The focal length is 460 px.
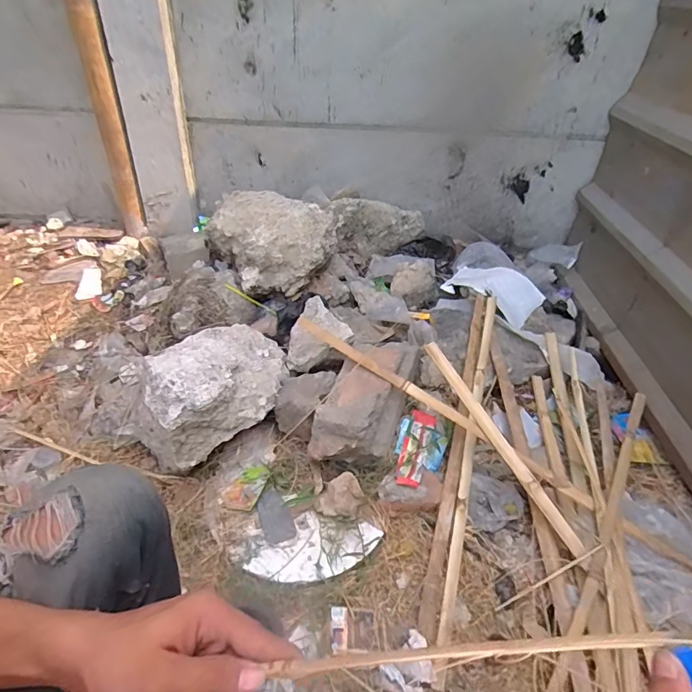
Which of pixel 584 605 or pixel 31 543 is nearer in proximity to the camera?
pixel 31 543

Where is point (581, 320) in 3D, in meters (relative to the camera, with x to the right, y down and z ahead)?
(0.670, -0.073, 1.331)

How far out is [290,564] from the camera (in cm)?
84.6

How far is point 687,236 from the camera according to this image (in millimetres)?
1050

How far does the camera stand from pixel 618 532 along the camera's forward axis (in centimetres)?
85.0

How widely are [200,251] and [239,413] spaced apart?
2.305 ft

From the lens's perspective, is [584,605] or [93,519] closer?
[93,519]

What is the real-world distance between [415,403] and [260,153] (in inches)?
37.76

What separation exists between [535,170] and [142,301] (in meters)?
1.287

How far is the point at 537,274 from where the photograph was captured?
154.5 cm

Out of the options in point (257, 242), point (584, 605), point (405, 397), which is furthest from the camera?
point (257, 242)

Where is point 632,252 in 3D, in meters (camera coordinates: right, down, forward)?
(0.753, -0.247, 1.230)

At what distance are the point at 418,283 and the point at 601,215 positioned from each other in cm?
59.5

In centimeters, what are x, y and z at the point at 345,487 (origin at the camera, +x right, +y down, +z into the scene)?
(-0.2, 27.9, 91.9)

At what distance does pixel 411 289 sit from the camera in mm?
1345

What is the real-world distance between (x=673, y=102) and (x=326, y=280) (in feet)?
3.216

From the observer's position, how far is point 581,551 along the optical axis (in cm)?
83.2

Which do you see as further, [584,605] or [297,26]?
[297,26]

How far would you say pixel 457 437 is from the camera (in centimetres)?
101.1

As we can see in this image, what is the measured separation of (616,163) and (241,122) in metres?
1.111

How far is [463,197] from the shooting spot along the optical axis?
153.1cm

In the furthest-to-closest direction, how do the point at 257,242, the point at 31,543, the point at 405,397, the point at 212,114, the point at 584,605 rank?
the point at 212,114
the point at 257,242
the point at 405,397
the point at 584,605
the point at 31,543

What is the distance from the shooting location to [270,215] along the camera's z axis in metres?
1.254
